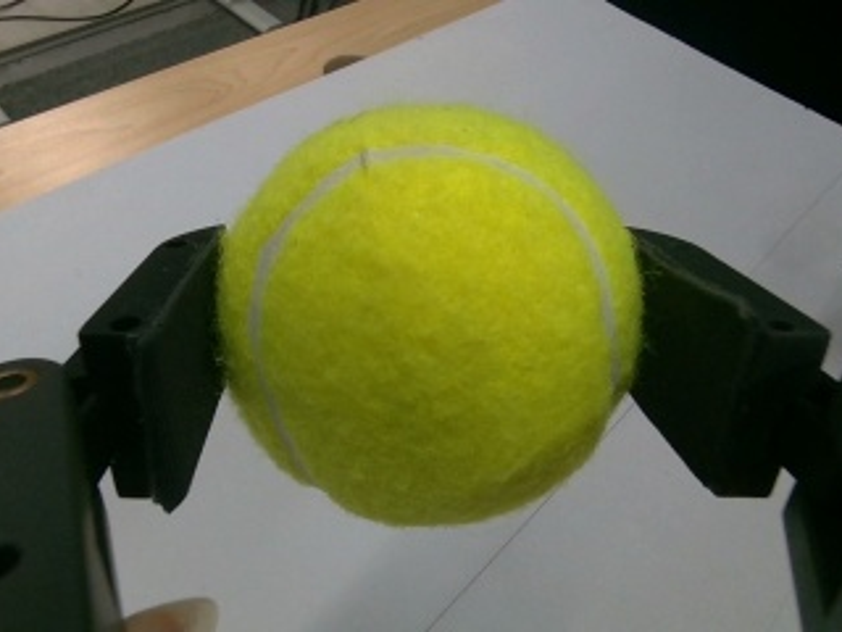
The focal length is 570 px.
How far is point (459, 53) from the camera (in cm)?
45.4
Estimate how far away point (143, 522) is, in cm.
22.5
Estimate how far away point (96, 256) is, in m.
0.301
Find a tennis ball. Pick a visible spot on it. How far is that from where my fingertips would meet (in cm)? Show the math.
Where the fingertips would meet: at (409, 291), depth ≈ 10.8 cm
Tennis ball: at (427, 283), depth ≈ 7.7 cm
Ahead = object depth - fingertip depth = 7.7 - 10.8 = -3.1 cm
Right of the fingertips ≈ 0.1 cm
Down from the fingertips ≈ 0.0 cm
Distance = sqrt(ahead^2 + right^2 + down^2) = sqrt((-3.1)^2 + 0.1^2 + 0.0^2) = 3.1 cm
